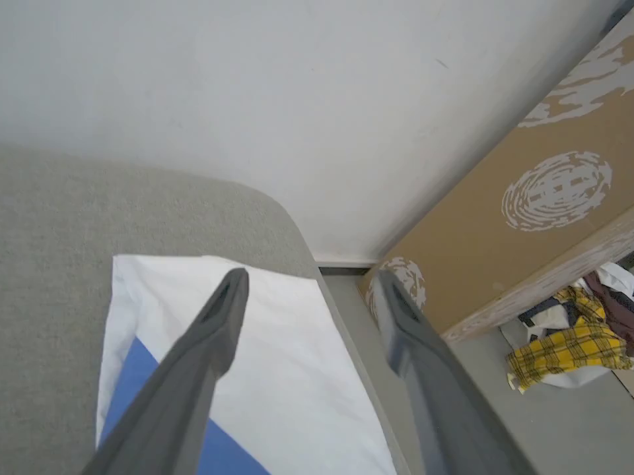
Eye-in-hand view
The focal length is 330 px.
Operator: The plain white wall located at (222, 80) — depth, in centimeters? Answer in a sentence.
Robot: In camera coordinates, the plain white wall located at (222, 80) has a depth of 44.3 centimeters.
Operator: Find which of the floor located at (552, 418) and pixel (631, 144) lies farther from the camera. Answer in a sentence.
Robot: From the camera's viewpoint, the farther of the floor located at (552, 418) and pixel (631, 144) is the floor located at (552, 418).
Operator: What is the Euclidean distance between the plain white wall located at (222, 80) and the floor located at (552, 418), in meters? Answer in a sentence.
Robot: A straight line from the plain white wall located at (222, 80) to the floor located at (552, 418) would be 1.316 meters long.
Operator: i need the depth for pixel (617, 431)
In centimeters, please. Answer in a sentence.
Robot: In camera coordinates, pixel (617, 431) has a depth of 111.0 centimeters.
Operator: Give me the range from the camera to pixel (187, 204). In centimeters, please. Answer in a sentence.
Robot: Along the camera's viewing axis, pixel (187, 204) is 33.2 centimeters out.
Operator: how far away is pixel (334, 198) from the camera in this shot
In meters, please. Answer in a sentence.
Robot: The distance from the camera to pixel (334, 198) is 0.708 meters.
